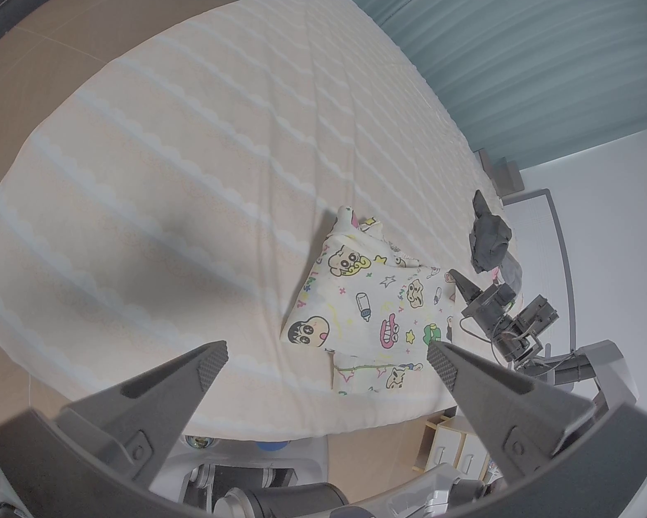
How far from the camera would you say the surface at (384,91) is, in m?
0.514 metres

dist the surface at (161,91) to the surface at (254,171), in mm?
167 millimetres

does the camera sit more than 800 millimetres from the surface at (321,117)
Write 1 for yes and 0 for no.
0

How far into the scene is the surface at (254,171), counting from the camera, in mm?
249 millimetres

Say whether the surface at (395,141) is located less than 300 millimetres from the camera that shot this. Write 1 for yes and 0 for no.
0

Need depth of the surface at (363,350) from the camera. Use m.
0.263 metres

